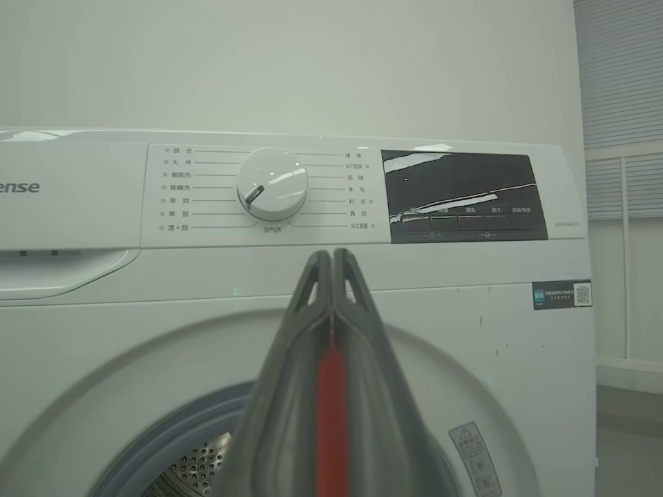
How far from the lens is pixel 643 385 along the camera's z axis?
1538 millimetres

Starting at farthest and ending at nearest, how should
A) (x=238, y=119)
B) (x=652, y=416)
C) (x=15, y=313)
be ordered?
(x=652, y=416) > (x=238, y=119) > (x=15, y=313)

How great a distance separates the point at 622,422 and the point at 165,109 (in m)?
1.844

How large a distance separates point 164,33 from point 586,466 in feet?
1.887

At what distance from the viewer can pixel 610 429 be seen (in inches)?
49.91

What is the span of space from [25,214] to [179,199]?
0.109 metres

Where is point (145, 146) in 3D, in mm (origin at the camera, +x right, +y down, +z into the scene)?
(-149, -81, 271)

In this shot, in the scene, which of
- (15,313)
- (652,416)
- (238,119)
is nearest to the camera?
(15,313)

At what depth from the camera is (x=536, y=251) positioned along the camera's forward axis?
31.2cm

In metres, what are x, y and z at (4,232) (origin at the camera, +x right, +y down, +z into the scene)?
(-0.238, -0.012, 0.243)

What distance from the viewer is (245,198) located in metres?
0.257

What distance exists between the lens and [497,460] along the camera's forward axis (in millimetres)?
320

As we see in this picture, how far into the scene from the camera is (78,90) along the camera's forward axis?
28.7 cm

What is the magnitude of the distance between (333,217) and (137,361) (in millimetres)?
189

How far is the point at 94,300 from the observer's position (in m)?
0.250

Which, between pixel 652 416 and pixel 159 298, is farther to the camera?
pixel 652 416

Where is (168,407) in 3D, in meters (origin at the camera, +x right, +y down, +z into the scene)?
(-0.130, 0.127, 0.274)

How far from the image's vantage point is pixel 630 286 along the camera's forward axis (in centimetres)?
152.4

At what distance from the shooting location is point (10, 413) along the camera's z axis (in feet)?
0.785

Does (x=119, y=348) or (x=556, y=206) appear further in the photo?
(x=556, y=206)

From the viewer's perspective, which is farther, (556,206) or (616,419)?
(616,419)

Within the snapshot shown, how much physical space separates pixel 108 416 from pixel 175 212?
0.167 metres

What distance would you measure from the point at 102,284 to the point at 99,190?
71mm
